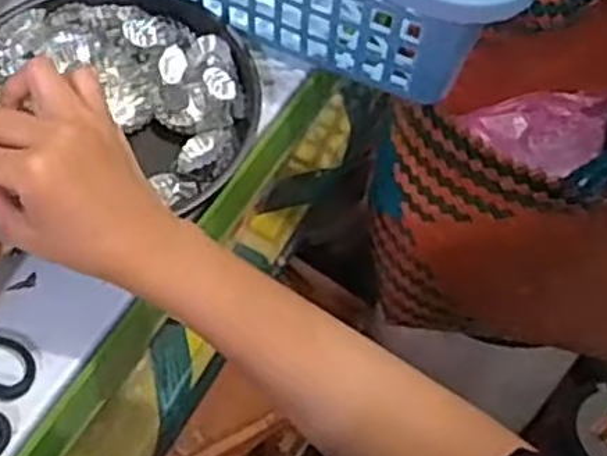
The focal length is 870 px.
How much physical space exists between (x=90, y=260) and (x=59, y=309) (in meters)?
0.109

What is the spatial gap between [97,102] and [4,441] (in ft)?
0.654

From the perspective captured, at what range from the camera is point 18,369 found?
0.526m

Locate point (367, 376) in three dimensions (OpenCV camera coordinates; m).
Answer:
(0.034, 0.078, 0.479)

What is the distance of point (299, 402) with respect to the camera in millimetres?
478

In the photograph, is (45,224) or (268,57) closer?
(45,224)

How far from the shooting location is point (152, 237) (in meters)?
0.453

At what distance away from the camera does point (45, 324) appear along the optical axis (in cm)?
54.4

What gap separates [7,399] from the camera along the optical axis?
516 millimetres

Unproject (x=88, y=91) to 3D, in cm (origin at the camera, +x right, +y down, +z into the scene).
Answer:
(-11.7, -7.4, 46.7)

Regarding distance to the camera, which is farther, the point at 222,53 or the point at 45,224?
the point at 222,53

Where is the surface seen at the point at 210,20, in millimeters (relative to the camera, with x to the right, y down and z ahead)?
(-70, -155, 639)

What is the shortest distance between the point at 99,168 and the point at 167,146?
0.572 feet

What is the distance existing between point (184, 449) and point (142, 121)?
1.193 ft

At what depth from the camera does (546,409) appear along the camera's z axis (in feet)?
3.733

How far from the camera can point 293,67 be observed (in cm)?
66.7

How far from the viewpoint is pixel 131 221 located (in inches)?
17.58

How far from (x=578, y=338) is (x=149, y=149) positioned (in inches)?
18.09

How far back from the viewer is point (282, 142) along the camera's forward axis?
0.656 metres

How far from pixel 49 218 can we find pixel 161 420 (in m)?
0.265
